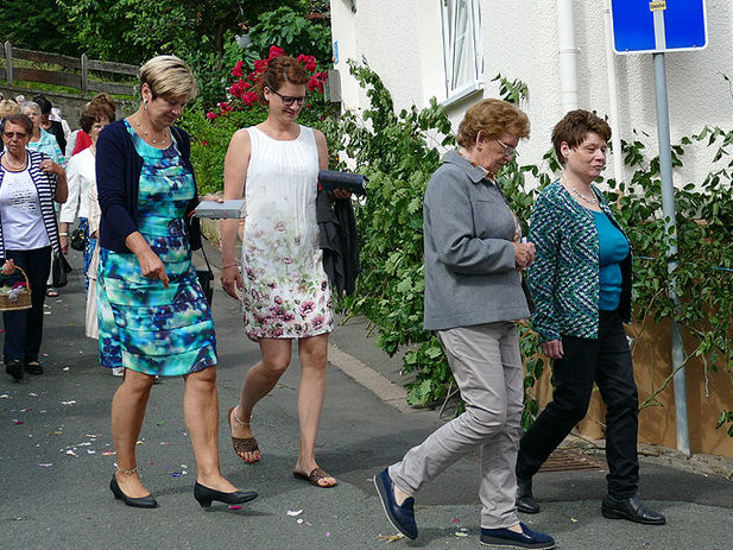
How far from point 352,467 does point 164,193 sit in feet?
6.10

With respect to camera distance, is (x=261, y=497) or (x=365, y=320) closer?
(x=261, y=497)

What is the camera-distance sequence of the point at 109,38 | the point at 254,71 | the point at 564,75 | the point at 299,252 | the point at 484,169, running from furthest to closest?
the point at 109,38 > the point at 254,71 > the point at 564,75 > the point at 299,252 > the point at 484,169

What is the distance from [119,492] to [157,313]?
881mm

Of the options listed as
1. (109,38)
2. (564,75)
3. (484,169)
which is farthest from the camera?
(109,38)

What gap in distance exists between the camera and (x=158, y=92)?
5440 mm

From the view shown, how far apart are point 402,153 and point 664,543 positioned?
401 centimetres

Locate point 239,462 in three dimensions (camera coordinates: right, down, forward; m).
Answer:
(-0.65, 0.96, 6.55)

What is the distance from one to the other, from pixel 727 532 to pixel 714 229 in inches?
79.4

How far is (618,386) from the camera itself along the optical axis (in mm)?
5447

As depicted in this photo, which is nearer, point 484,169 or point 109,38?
point 484,169

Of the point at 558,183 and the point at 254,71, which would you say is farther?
the point at 254,71

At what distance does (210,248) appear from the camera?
16.4 m

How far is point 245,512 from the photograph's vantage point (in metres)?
5.60

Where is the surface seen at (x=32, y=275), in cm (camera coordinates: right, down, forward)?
(-241, 0, 924)

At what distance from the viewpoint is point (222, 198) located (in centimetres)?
574

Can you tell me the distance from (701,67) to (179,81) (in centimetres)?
318

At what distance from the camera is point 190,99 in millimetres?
5651

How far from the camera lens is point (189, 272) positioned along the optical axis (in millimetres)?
5643

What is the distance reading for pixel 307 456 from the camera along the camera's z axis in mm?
6116

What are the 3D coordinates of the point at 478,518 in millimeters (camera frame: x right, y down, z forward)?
(490, 1066, 5553)

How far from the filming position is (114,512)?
5.62 meters

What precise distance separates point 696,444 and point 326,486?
2408mm
